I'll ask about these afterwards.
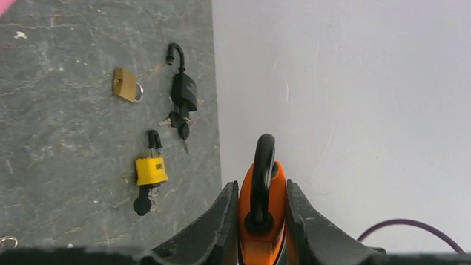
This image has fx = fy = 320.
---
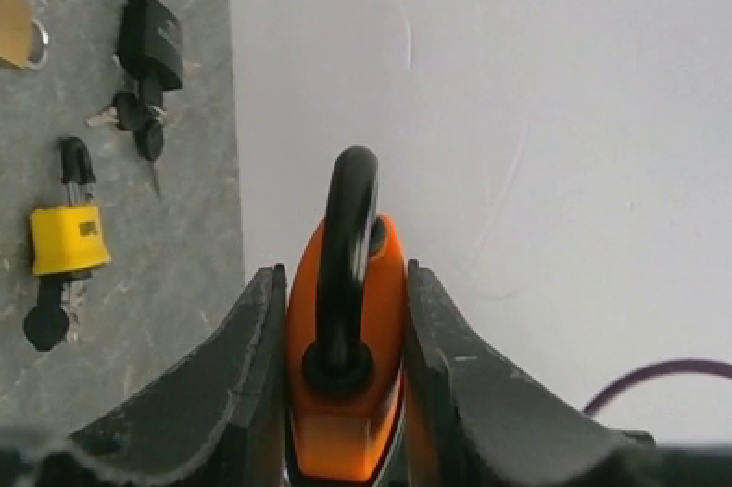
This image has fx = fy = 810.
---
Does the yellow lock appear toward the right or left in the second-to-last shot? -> left
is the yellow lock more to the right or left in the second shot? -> left
